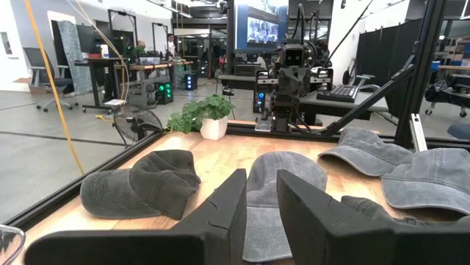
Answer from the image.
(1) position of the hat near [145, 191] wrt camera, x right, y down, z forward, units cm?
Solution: (-14.8, 9.0, 38.4)
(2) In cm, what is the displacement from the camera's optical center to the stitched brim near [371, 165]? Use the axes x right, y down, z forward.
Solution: (29.6, 6.7, 52.1)
